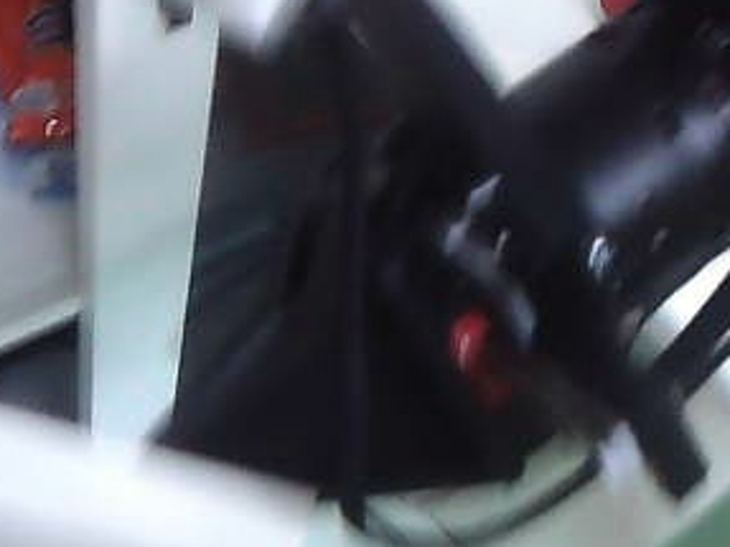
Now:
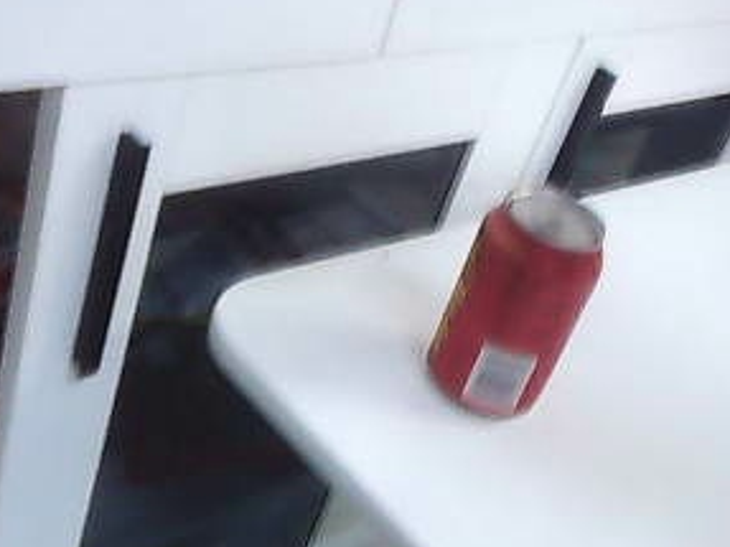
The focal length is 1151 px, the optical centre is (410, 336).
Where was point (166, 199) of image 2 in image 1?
out of view
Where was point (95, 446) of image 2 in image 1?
[202, 110]
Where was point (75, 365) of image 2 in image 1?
[165, 18]
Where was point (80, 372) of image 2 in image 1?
[172, 25]
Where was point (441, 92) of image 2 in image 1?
out of view
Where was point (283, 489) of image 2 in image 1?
hidden
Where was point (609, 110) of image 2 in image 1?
out of view
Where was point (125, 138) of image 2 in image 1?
out of view
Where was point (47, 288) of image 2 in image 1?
out of view
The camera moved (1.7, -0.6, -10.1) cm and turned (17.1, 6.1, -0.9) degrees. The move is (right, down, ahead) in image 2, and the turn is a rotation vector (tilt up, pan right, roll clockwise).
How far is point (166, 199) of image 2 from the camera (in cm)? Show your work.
In image 1: out of view, so can't triangulate
Depth by eye: about 61.3 cm
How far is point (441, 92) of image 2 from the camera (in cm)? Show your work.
In image 1: out of view, so can't triangulate
Depth by eye: about 71.6 cm
